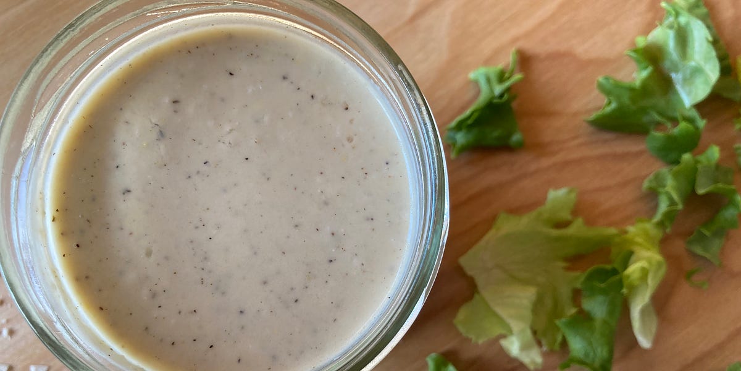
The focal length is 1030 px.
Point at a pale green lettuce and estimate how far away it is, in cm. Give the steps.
Location: (640, 276)
Edge pixels: (638, 219), (643, 347)
Span in pixels = √((643 - 638)² + (347 - 219)²) = 128 px
True span ≈ 3.2 cm
Distance = focal length · true span / span in pixels = 1030 · 3.2 / 128 = 25.8 cm
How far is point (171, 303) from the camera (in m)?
0.249
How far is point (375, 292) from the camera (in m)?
0.251
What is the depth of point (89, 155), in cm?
24.8
